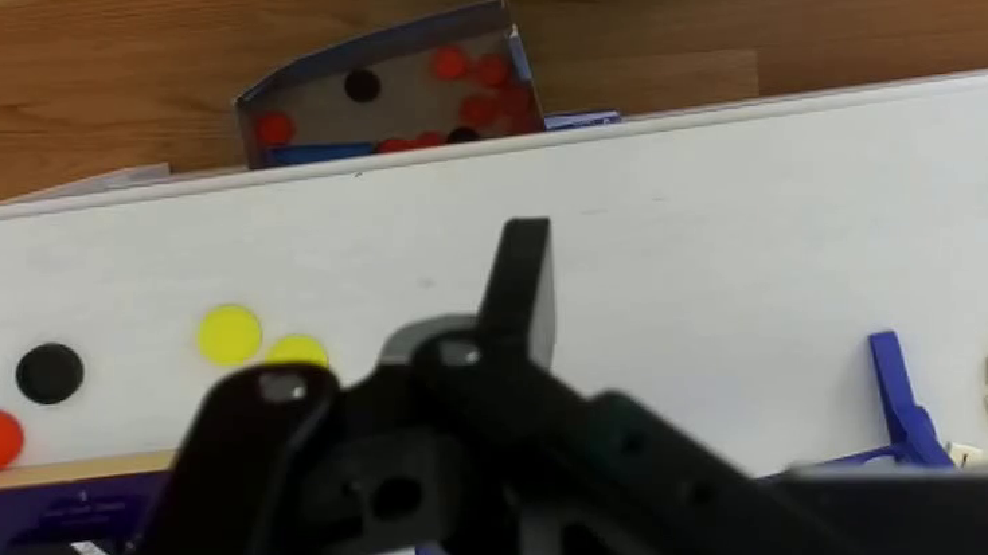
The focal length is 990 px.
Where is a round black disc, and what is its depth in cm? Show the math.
Location: (47, 372)
Edges: (19, 389), (79, 359)
Size in the image = √((79 − 19)² + (389 − 359)²) = 67 px
Actual size ≈ 3.6 cm
Distance = focal length × actual size ÷ size in the image = 990 × 3.6 ÷ 67 = 53.2 cm
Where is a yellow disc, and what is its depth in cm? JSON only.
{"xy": [227, 339], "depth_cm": 53.2}
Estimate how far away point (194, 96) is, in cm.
115.9
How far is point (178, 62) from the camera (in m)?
1.154
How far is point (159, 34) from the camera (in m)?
1.150
